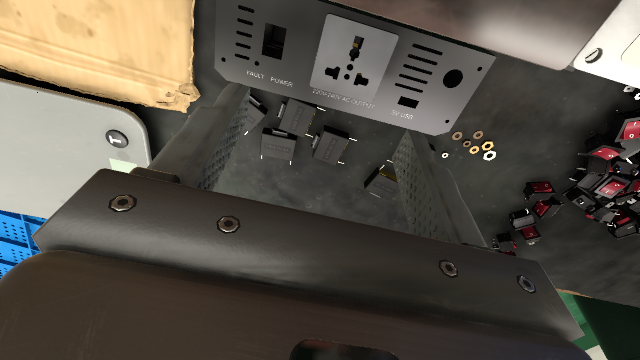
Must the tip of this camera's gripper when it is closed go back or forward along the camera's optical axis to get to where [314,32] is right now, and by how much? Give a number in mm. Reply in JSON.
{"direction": "forward", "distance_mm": 20}

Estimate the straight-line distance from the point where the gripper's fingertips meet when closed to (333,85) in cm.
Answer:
5.0

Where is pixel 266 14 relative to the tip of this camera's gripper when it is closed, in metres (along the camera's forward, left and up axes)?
(0.015, 0.034, 0.067)

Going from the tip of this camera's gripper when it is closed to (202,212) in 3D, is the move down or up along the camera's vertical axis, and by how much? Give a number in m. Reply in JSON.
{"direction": "down", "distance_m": 0.036}

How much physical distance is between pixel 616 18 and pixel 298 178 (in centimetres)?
23.9

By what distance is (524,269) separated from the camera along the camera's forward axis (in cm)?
7.3

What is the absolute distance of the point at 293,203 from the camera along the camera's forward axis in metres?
0.32

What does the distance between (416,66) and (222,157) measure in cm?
13.5

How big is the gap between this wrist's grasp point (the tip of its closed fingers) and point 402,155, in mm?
42

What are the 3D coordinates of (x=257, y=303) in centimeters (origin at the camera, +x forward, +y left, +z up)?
(4.8, 1.1, -2.1)

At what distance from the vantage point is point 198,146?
94 mm

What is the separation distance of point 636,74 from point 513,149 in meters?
0.11

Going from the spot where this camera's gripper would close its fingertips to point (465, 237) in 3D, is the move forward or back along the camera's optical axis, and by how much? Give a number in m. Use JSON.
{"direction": "back", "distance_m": 0.055}

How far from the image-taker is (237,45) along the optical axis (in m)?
0.18

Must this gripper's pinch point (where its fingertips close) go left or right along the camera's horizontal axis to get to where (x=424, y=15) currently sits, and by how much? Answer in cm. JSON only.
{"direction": "right", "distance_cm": 4.5}

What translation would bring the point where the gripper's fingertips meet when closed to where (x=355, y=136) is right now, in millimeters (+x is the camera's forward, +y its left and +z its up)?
(109, -29, 10)

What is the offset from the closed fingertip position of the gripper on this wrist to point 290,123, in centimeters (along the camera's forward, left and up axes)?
(9.1, 2.8, 1.9)

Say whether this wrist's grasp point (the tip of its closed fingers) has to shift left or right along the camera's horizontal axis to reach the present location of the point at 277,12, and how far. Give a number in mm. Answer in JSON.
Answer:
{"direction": "left", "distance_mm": 28}

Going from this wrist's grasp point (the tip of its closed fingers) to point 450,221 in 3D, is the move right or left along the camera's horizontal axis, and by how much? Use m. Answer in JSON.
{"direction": "right", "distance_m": 0.042}

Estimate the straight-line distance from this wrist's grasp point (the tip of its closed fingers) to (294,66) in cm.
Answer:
5.9
